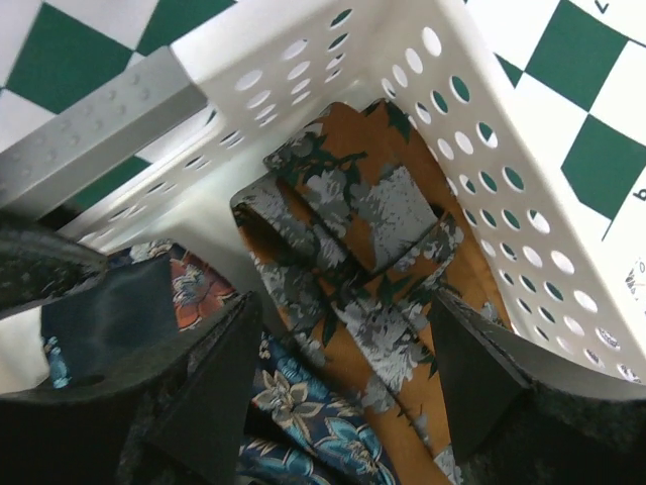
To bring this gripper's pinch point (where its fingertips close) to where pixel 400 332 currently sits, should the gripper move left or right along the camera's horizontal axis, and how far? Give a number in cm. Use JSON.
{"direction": "right", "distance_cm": 2.1}

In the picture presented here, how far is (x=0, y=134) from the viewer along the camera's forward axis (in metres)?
0.178

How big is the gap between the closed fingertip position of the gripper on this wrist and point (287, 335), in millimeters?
40

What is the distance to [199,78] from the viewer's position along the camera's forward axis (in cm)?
10.3

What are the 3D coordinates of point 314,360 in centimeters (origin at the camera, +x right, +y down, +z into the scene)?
(-0.3, 4.5, 16.5)

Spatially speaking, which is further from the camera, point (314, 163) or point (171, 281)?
point (171, 281)

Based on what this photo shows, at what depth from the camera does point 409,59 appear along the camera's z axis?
13.5cm

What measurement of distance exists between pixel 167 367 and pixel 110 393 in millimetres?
19

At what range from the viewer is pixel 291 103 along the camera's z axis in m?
0.161

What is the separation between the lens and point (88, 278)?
13.3 cm

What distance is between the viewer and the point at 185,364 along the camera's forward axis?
87 mm

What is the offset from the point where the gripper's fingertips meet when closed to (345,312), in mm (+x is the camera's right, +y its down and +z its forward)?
(0, 4, 2)

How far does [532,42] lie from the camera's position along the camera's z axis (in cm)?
18.9

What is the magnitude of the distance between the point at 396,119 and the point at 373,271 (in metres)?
0.057

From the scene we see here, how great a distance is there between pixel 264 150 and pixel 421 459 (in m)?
0.138

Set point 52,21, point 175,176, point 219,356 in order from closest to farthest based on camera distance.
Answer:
point 219,356
point 175,176
point 52,21

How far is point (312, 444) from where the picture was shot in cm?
16.7

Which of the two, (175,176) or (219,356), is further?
(175,176)

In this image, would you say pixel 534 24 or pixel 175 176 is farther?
pixel 534 24

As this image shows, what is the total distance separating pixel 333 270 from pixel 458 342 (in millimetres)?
50

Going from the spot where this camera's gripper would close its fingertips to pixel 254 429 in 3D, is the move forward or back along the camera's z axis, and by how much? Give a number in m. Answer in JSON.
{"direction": "forward", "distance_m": 0.028}

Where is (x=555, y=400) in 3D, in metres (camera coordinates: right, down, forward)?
(0.032, 0.022, 0.059)

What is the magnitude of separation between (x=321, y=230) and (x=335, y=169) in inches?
0.81

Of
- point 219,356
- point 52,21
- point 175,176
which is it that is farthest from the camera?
point 52,21

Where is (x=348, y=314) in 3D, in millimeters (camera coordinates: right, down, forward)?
(9, 25, 152)

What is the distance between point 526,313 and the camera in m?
0.173

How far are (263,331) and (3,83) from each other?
140 millimetres
